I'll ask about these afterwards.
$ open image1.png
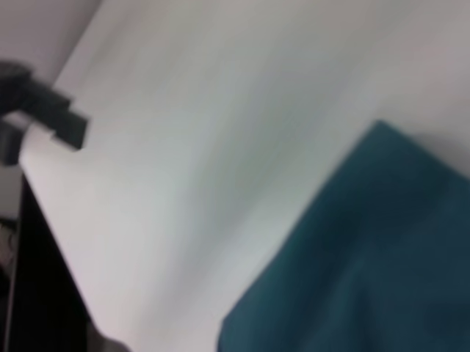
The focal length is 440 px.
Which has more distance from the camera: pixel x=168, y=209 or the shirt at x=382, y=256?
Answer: Pixel x=168, y=209.
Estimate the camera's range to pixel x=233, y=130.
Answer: 16.6 inches.
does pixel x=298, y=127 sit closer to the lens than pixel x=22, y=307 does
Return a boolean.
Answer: True
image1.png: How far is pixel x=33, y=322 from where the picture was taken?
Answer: 24.7 inches.
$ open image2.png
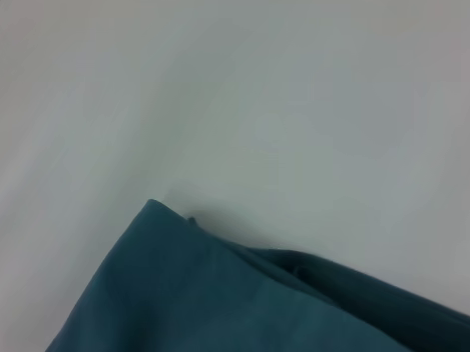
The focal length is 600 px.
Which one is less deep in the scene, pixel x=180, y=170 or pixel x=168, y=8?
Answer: Pixel x=180, y=170.
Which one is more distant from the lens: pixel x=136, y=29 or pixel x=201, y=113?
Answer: Pixel x=136, y=29.
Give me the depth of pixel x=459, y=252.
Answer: 11.5 inches.
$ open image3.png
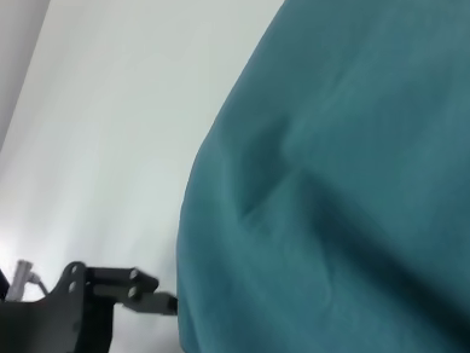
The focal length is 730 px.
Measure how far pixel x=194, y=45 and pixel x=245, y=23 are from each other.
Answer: 2.4 inches.
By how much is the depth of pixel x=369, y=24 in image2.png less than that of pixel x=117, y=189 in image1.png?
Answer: 4.6 inches.
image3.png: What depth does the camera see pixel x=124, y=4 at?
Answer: 24.8 inches.
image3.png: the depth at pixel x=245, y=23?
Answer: 18.4 inches.
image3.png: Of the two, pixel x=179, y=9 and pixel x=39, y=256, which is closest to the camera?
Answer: Pixel x=179, y=9.
